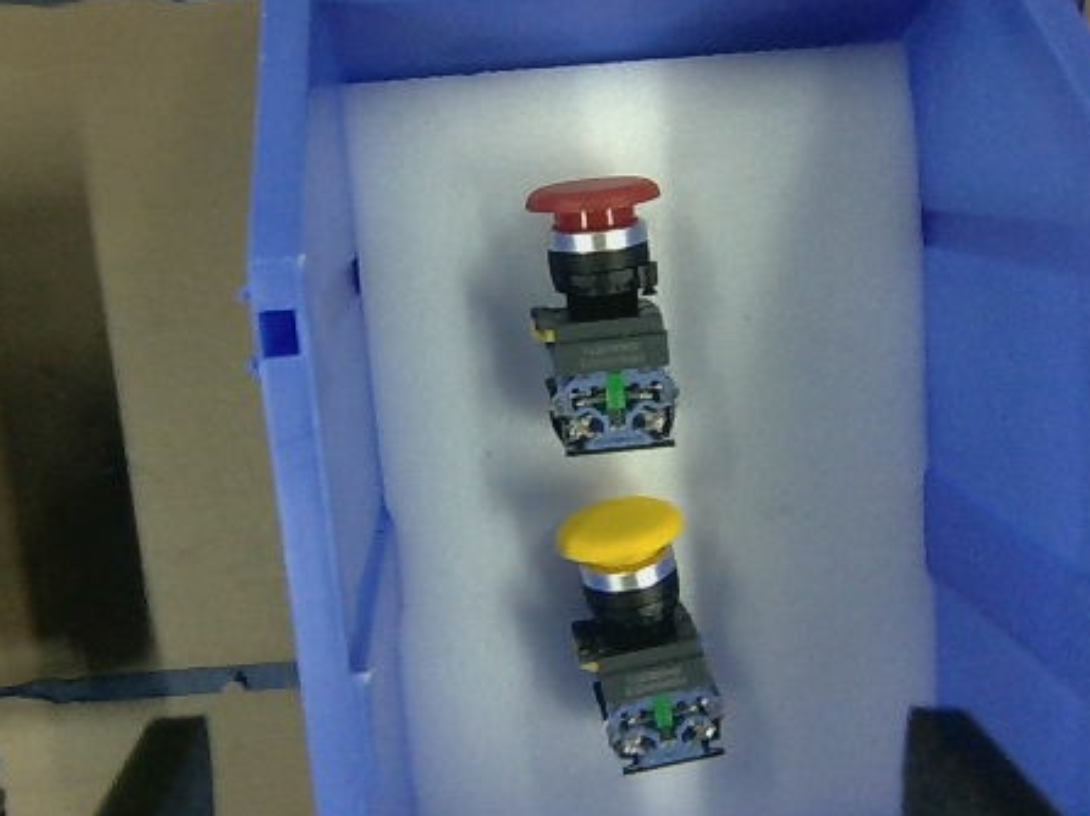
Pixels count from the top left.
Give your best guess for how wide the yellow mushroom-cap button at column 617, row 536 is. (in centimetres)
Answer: 3.6 centimetres
